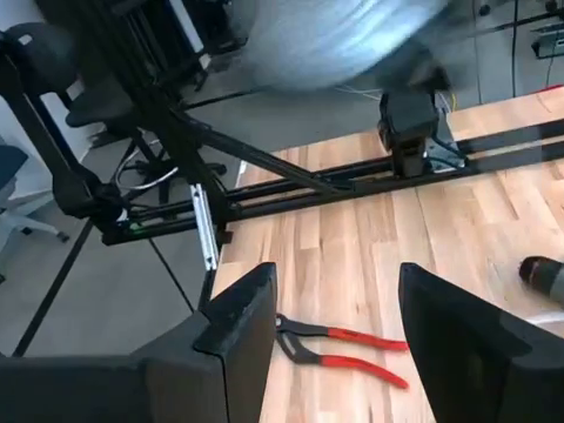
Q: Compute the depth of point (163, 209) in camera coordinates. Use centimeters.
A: ~81.4 cm
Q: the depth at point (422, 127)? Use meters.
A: ~0.560 m
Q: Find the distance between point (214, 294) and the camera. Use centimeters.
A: ~64.2 cm
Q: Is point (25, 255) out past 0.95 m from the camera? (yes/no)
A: yes
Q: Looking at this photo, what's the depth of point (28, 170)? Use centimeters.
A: ~252.0 cm
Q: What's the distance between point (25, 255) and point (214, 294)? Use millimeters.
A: ~2178 mm
